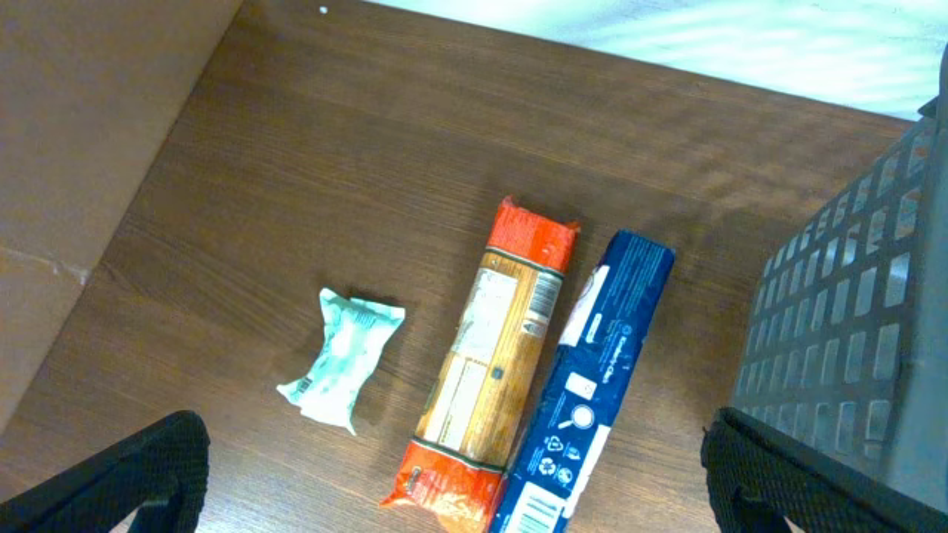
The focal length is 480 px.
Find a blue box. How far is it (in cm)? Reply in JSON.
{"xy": [613, 310], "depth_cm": 39.2}
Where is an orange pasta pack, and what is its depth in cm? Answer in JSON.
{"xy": [462, 441], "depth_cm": 40.8}
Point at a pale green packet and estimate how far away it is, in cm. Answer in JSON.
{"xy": [363, 323], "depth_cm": 44.8}
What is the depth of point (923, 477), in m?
0.16
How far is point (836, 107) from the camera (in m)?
0.50
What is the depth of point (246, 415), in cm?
46.4
